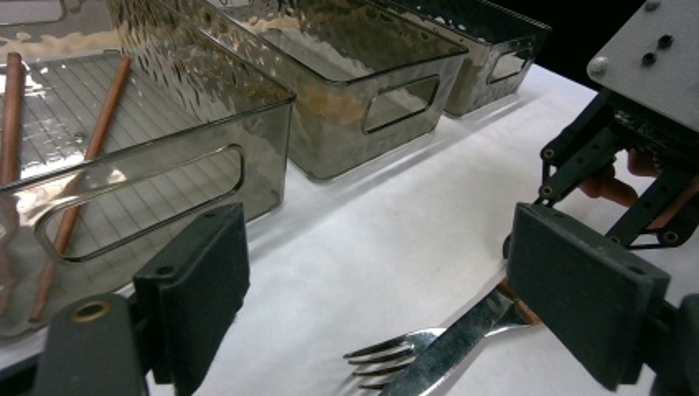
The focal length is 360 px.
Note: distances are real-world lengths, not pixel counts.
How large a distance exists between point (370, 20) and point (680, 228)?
29.6 cm

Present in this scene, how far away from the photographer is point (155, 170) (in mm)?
144

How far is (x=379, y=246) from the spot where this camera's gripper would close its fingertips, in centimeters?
10.9

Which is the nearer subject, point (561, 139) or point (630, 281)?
point (630, 281)

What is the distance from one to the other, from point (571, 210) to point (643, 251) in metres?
0.054

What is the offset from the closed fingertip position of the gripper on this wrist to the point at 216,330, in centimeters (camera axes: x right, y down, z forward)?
(-3.9, 2.2, -3.3)

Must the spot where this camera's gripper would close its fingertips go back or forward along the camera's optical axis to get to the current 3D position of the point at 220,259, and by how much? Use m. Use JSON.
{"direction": "back", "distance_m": 0.033}

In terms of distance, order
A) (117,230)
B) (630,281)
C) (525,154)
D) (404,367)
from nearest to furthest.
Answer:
(630,281), (404,367), (117,230), (525,154)

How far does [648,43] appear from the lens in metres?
0.147

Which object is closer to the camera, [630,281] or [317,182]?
[630,281]

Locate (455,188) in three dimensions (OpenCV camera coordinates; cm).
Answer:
(8.2, -0.8, 27.7)

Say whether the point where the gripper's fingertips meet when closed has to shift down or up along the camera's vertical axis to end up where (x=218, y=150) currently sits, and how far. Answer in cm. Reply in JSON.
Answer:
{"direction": "up", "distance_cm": 2.9}

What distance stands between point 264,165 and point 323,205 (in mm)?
57

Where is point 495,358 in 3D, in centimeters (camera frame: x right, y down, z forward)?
(7.3, 8.1, 17.9)

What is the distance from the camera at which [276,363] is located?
15.9 cm

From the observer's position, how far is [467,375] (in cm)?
17.0

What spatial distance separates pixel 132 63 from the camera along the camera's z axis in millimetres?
322

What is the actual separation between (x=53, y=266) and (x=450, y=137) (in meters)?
0.298

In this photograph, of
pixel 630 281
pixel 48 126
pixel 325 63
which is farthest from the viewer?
pixel 325 63

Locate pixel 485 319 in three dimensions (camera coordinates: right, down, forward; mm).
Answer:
(71, 63, 187)

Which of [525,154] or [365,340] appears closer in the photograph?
[365,340]

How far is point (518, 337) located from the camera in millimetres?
190

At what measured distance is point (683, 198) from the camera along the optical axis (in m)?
0.172

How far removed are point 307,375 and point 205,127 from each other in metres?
0.116

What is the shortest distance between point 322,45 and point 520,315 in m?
0.347

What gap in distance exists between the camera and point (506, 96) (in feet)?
1.392

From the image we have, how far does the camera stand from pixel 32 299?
13.8cm
